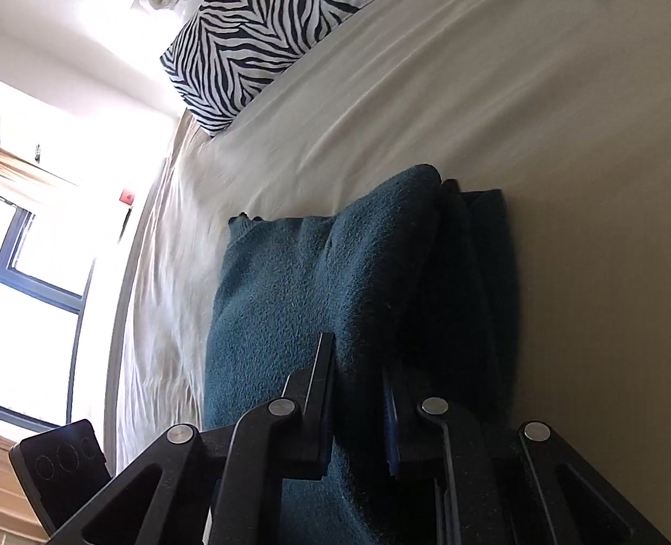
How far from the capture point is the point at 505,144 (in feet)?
0.585

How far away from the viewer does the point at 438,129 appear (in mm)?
222

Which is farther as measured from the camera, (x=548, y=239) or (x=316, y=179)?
(x=316, y=179)

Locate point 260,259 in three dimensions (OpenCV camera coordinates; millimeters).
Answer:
(-59, -10, 261)

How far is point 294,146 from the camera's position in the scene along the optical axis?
38.1 cm

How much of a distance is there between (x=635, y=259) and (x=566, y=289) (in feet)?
0.131

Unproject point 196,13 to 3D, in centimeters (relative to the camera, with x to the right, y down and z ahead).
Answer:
(-31.8, -55.3, 52.2)

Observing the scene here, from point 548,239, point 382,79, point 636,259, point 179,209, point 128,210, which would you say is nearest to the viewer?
point 636,259

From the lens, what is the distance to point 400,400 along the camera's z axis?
8.1 centimetres

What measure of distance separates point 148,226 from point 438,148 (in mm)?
983

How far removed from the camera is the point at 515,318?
0.147 metres

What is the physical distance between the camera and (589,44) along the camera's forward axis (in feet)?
0.451

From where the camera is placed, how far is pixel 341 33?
16.20 inches

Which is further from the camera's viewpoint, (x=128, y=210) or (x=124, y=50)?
(x=128, y=210)

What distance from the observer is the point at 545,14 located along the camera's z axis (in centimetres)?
16.5

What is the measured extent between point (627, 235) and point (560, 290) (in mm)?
46

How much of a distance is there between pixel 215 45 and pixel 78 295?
100.59 inches
